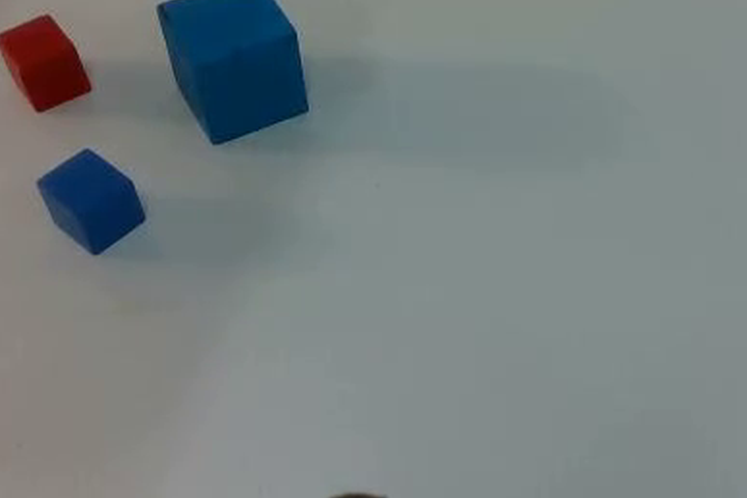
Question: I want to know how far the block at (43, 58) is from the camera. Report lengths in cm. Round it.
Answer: The camera is 55 cm from the block at (43, 58).

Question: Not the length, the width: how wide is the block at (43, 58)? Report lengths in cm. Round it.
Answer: Probably around 3 cm.

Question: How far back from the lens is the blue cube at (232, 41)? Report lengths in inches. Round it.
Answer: Looks like 20 in.

